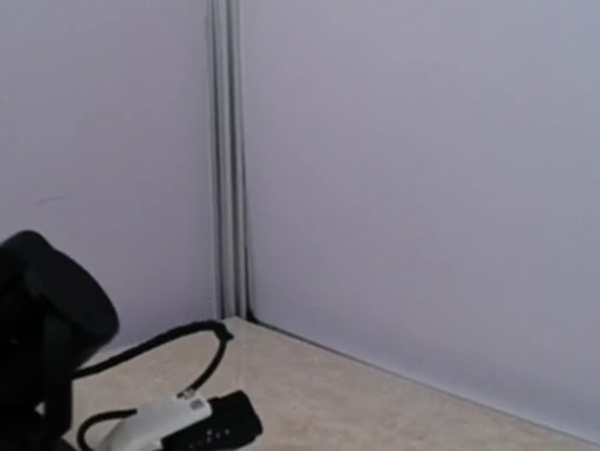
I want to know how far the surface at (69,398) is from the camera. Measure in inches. About 14.7 inches.
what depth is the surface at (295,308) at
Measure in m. About 1.023 meters.
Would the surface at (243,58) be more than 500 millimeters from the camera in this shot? Yes.
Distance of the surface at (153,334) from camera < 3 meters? Yes.
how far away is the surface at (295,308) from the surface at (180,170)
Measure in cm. About 22.8 centimeters.
